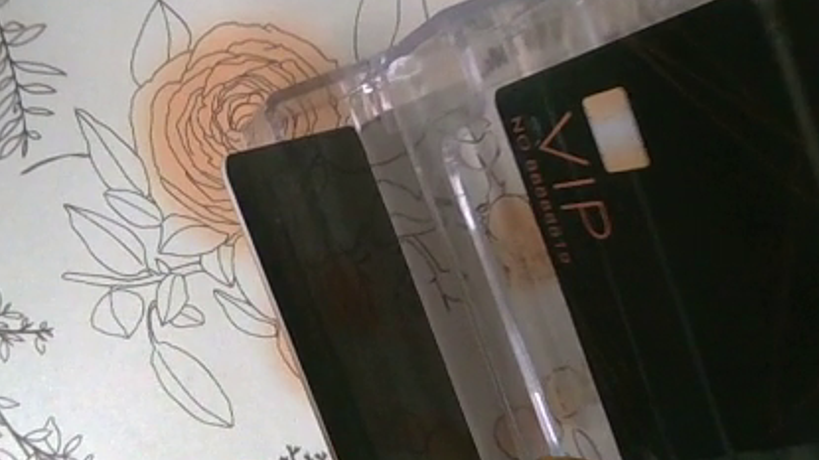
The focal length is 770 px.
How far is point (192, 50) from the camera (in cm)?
14.2
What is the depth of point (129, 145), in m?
0.141
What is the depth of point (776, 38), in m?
0.077
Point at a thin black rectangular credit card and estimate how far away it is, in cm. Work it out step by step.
Pixel: (699, 162)
Edges: (653, 26), (803, 442)
Apparent span = sqrt((803 - 653)**2 + (442 - 26)**2) = 442 px
Actual span ~ 5.3 cm
Distance = focal length * actual span / apparent span = 770 * 5.3 / 442 = 9.2 cm
